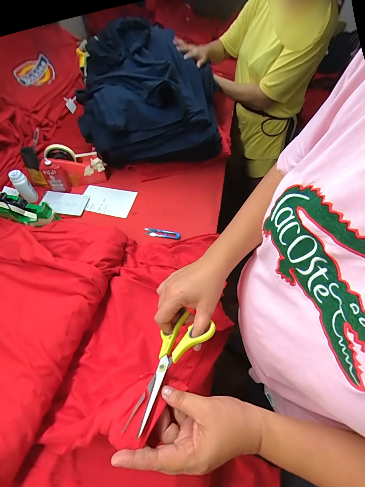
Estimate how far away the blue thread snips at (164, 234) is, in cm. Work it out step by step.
Edge pixels: (144, 231), (180, 236)
Actual size ≈ 10.6 cm
Size in the image = √((180 − 144)² + (236 − 231)²) = 36 px
Focal length ≈ 240 px
Distance from the camera = focal length × actual size ÷ size in the image = 240 × 10.6 ÷ 36 = 70.7 cm
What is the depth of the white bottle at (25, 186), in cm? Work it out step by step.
Edge pixels: (12, 170), (34, 203)
Actual size ≈ 11.6 cm
Size in the image = √((34 − 12)² + (203 − 170)²) = 40 px
Distance from the camera = focal length × actual size ÷ size in the image = 240 × 11.6 ÷ 40 = 69.6 cm
